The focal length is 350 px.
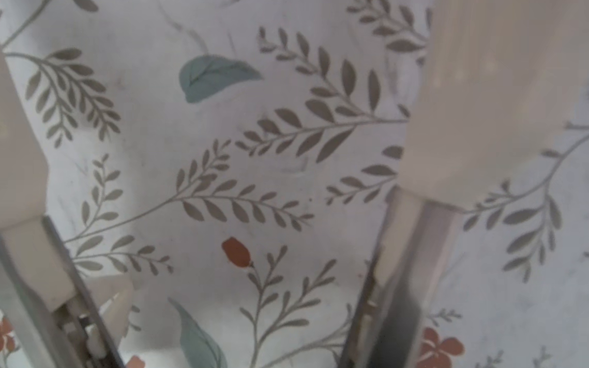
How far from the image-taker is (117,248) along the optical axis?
9.9 centimetres

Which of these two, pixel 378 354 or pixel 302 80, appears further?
pixel 302 80

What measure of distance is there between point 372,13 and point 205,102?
50 mm

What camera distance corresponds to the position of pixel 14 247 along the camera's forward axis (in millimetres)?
62

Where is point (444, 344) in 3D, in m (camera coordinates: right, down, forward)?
(0.043, 0.044, 0.108)

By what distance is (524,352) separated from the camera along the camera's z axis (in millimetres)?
109

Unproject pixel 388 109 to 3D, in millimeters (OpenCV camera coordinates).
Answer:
(24, -18, 105)

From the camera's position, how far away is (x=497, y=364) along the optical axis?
109 millimetres

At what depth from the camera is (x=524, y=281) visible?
109 millimetres

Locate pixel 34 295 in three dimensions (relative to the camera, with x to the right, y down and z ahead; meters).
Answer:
(-0.055, 0.022, 0.063)

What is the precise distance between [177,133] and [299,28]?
0.143ft

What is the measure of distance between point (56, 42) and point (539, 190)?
14.2 centimetres

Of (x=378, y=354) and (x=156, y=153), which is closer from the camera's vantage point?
(x=378, y=354)

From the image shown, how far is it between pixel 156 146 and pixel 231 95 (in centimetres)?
2.6

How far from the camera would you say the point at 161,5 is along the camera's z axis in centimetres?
9.9

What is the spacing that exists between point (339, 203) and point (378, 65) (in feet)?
0.120

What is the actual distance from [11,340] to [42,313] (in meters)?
0.056

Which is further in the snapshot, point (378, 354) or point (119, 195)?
point (119, 195)

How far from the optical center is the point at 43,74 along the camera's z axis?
96mm

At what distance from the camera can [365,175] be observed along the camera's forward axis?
10.5 centimetres

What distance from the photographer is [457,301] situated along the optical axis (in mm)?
108
